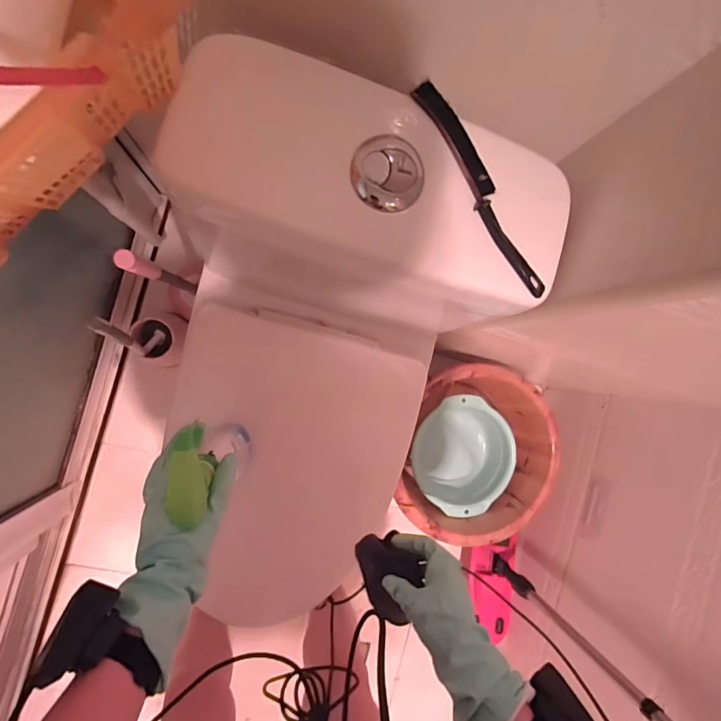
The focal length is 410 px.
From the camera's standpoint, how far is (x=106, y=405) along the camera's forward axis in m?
1.017

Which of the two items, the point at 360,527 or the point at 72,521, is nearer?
the point at 360,527

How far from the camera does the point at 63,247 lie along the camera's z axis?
71.4cm

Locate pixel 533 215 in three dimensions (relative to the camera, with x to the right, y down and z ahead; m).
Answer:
(0.176, -0.147, 0.419)

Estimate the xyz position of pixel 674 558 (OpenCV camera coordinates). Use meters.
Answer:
(0.564, 0.354, 0.737)

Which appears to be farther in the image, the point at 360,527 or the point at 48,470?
the point at 48,470

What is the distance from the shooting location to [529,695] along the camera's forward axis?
1.216 feet

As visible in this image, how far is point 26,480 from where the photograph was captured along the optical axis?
31.08 inches

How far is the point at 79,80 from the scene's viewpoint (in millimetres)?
206

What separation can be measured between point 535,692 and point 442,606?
0.335 feet

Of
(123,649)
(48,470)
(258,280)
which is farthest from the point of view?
(48,470)

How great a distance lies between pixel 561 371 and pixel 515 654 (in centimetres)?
72.2

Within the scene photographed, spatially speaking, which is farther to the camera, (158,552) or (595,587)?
(595,587)

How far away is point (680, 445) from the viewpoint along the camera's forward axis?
0.784 m

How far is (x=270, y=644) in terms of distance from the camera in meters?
0.959

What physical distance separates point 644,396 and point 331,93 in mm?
878

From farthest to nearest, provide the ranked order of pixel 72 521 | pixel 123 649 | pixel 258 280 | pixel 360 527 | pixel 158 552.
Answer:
pixel 72 521 > pixel 360 527 > pixel 258 280 > pixel 158 552 > pixel 123 649

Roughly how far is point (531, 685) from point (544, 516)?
799mm

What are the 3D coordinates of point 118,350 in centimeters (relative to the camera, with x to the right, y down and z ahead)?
(-59.6, -2.5, 101.4)

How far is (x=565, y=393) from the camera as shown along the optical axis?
1138mm

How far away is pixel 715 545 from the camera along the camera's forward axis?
67.1 cm

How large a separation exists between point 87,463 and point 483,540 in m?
0.963

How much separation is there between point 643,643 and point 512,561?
36.3 cm
